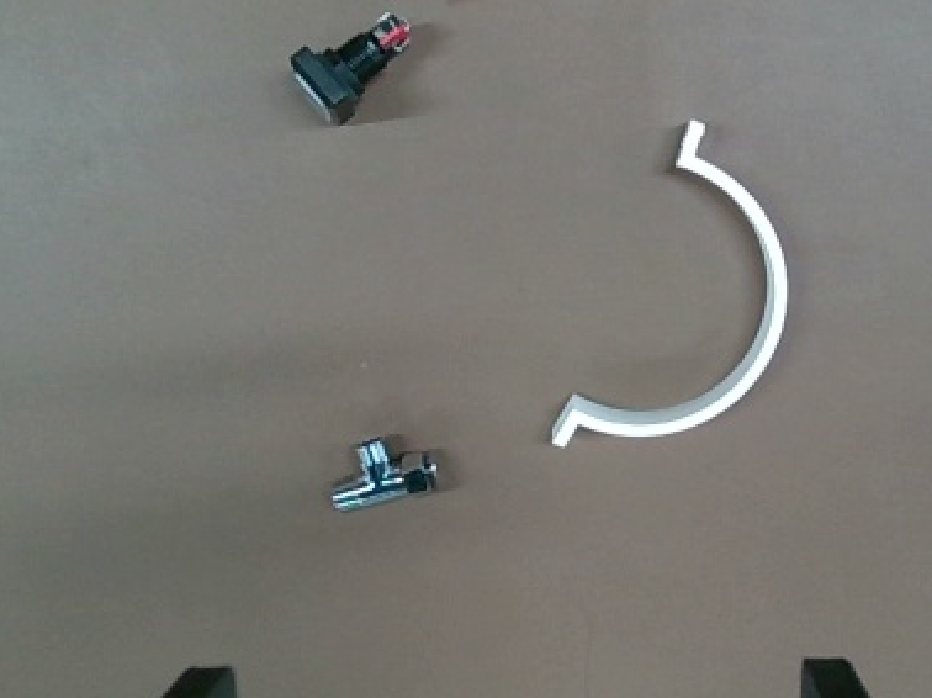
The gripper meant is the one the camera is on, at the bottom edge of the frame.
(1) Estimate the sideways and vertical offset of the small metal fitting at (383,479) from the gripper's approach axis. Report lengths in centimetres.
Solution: Left: 10.5 cm, then down: 6.0 cm
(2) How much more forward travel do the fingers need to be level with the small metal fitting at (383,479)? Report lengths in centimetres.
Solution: 37.8 cm
